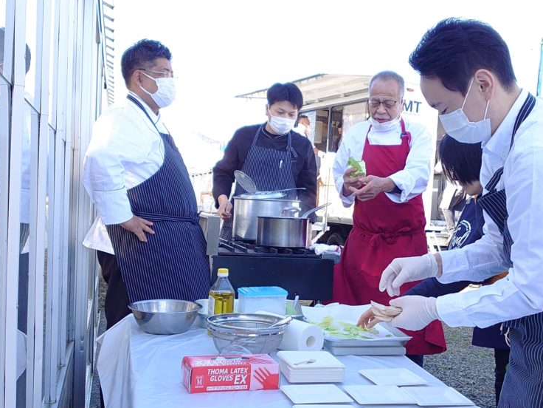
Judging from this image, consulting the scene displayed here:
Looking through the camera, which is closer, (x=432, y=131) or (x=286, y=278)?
(x=286, y=278)

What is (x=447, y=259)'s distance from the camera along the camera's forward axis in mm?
1923

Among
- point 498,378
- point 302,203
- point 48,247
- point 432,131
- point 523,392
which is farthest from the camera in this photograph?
point 432,131

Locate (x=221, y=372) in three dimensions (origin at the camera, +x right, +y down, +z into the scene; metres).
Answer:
(-0.13, 0.44, 1.54)

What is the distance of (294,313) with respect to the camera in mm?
2335

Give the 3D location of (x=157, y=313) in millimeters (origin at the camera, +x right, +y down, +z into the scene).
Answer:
(-395, 377, 2018)

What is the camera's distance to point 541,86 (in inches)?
332

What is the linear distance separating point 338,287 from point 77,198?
2.03 m

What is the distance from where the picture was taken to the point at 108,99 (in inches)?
399

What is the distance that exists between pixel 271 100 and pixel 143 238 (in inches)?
67.1

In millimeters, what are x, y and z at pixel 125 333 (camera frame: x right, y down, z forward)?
(-553, 492, 2211)

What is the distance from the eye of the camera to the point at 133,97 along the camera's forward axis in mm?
2982

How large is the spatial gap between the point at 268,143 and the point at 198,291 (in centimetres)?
153

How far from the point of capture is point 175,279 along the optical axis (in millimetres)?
2838

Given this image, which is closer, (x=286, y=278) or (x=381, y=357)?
(x=381, y=357)

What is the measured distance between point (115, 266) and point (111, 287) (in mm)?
112

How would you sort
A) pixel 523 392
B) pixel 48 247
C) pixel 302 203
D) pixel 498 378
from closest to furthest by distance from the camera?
1. pixel 523 392
2. pixel 48 247
3. pixel 498 378
4. pixel 302 203

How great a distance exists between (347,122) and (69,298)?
22.5 ft

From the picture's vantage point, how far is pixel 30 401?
204 centimetres

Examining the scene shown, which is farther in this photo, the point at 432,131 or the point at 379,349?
the point at 432,131

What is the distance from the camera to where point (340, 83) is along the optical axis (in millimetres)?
9494

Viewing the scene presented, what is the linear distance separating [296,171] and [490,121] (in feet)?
8.61

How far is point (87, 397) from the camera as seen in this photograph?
14.3ft
